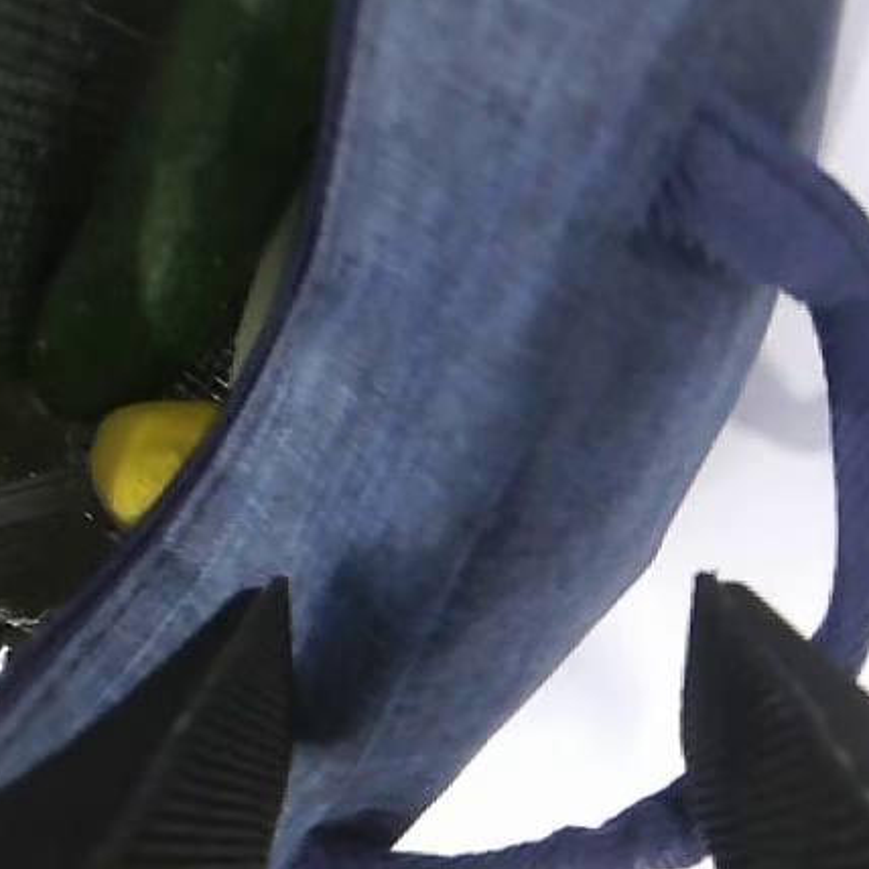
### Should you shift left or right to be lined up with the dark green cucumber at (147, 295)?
Left.

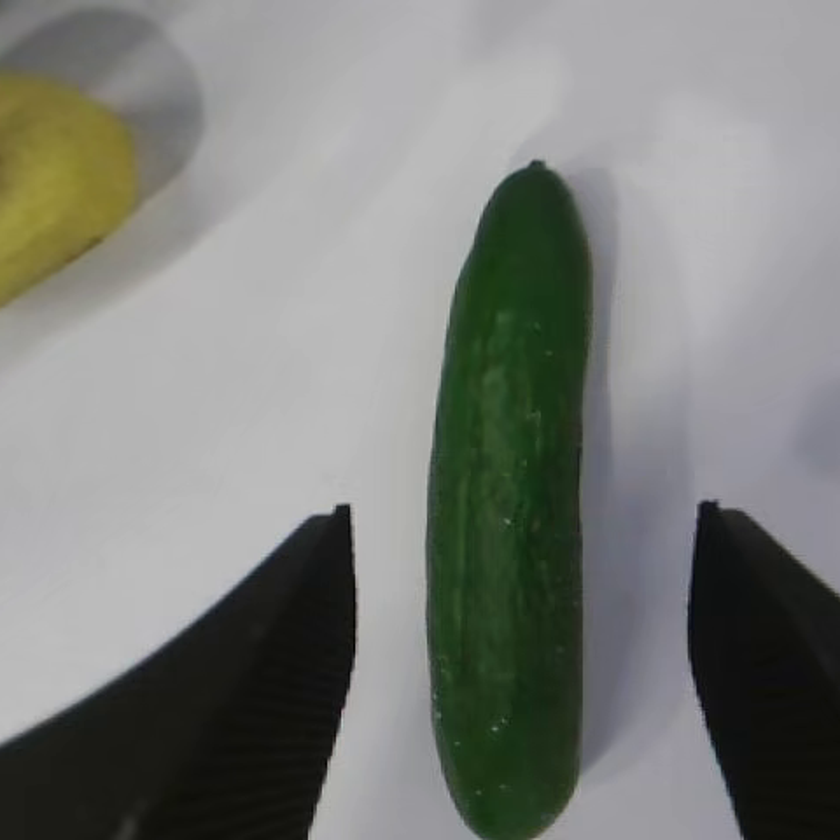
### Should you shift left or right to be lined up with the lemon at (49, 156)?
Left.

